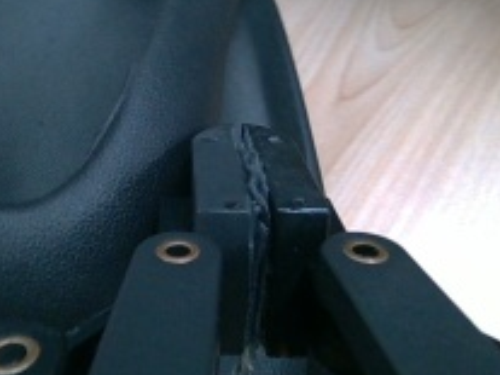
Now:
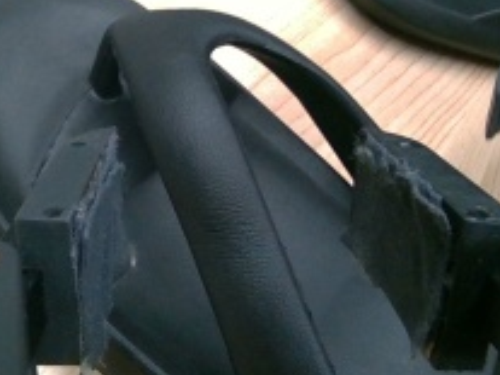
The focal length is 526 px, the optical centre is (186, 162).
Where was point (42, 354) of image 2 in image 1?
on the gripper
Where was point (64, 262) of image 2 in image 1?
on the gripper
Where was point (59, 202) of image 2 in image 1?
on the gripper
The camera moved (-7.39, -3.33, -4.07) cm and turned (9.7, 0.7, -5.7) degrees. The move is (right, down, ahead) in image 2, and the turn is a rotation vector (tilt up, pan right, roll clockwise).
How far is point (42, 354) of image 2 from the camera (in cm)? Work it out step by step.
Same point in image 1: it moves with the camera, so can't triangulate
Depth by eye ≈ 7.7 cm
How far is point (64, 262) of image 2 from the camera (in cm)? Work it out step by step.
Same point in image 1: it moves with the camera, so can't triangulate
Depth by eye ≈ 7.4 cm
